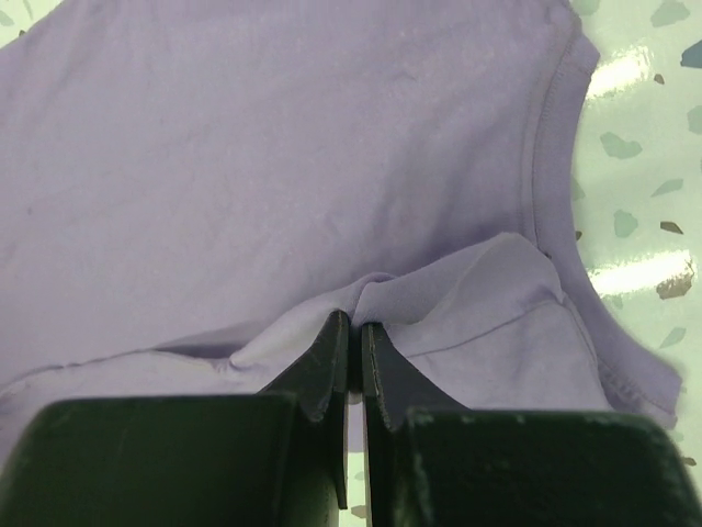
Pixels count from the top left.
Prompt: Find the distance between the surface at 624,281 and the camera. Answer in centimetres.
Response: 21.8cm

Prompt: is the surface at 663,93 more distant from the lens than the surface at 360,121
Write 1 for yes and 0 for no.
Response: 0

Prompt: Which is the closer of the two, the surface at 476,42 or the surface at 285,298?
Response: the surface at 476,42

Prompt: Is the gap between the camera and the surface at 679,326 smaller than 40cm? Write 1 for yes and 0 for no.
Response: 1

Prompt: Estimate the camera's range to the collar seen at 554,144. Answer in centimetres.
Response: 21.2cm

